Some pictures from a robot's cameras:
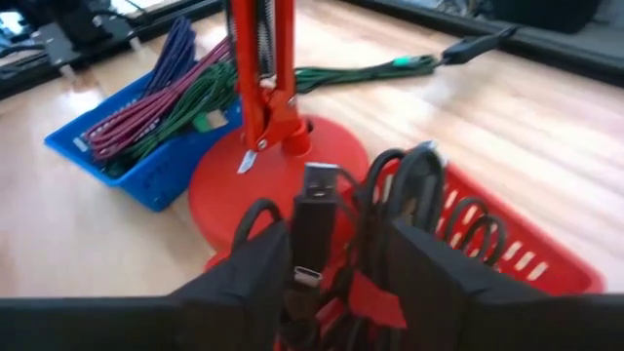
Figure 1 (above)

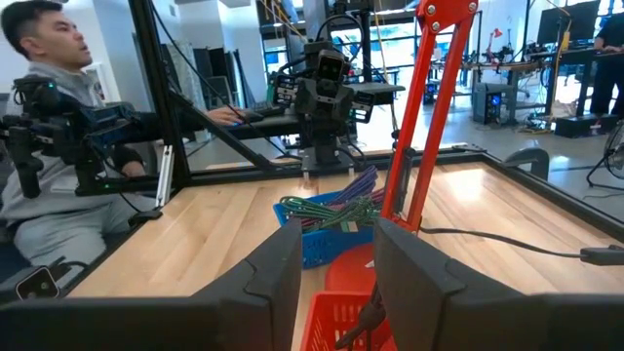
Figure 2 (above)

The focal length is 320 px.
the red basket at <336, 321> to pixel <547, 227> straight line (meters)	0.372
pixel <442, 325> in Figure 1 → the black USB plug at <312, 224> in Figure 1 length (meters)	0.062
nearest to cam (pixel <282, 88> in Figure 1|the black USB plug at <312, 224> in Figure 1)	black USB plug at <312, 224> in Figure 1
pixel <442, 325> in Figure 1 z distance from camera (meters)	0.071
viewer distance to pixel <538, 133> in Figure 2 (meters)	4.037
